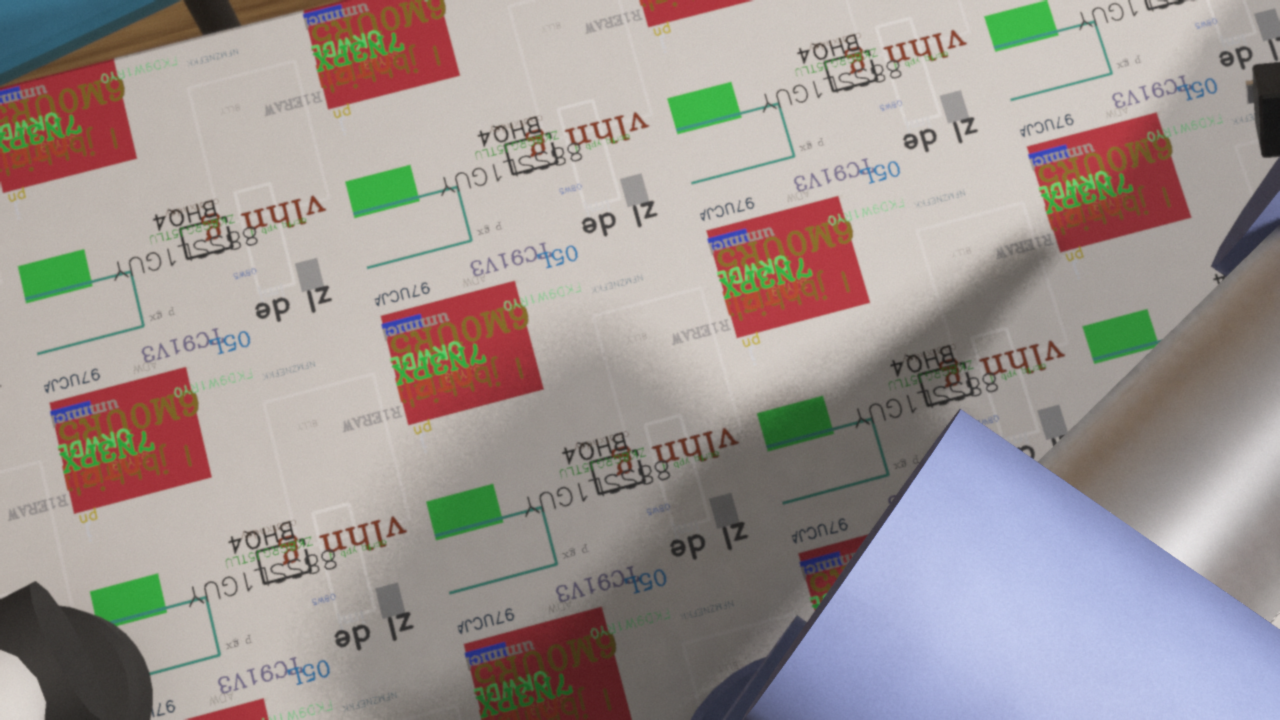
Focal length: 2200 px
Input: Depth reading at pixel x=938, y=318?
[A] 61.2 centimetres
[B] 176.2 centimetres
[C] 103.8 centimetres
Output: [C]
Input: Depth reading at pixel x=827, y=252?
[A] 59.2 centimetres
[B] 104.5 centimetres
Output: [B]
Input: Depth reading at pixel x=1213, y=683?
[A] 50.3 centimetres
[B] 29.5 centimetres
Output: [A]
